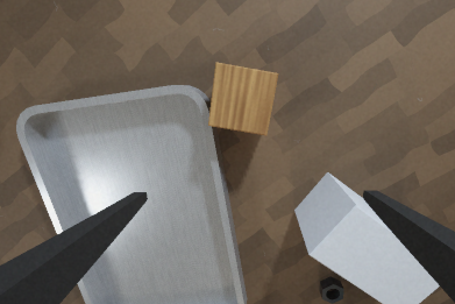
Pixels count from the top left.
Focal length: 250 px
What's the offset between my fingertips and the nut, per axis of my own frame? Right 100 millimeters, then down 194 millimeters, then forward 147 millimeters.
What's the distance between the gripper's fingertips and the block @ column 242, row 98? 107 millimeters.
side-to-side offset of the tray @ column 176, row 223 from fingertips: Left 91 millimeters.
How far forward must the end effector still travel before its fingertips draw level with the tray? 150 millimeters.
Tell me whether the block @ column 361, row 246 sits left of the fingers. No.
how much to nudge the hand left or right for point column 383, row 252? Right 106 millimeters.
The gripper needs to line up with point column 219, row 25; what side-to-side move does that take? Left 33 millimeters.
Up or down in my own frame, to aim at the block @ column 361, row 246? Down.
